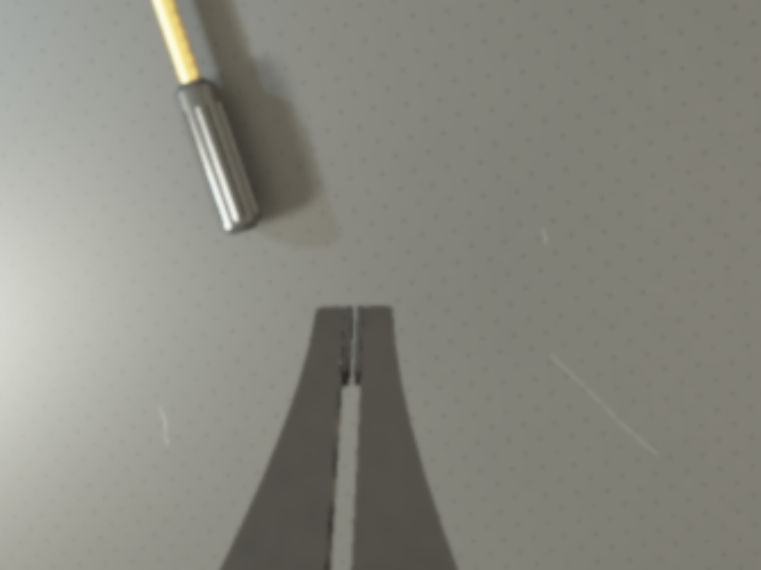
Query: Could you work out how far sideways the hand must move to line up with the screwdriver near <194, 92> in cm?
Result: Left 6.1 centimetres
Query: Along the gripper's pointing direction, how far is the fingertip plane from the spot at <224, 265> in cm?
Result: 8.7 centimetres
Query: Looking down the gripper's axis, how far ahead of the tips is the screwdriver near <194, 92> in cm?
Result: 10.7 centimetres
Query: Would the hand remain short of the spot at <475, 422> following a 9 centimetres forward move along its axis? Answer yes or no.
Result: No
Query: In order to align with the spot at <475, 422>, should the arm translate left or right?
Result: Right
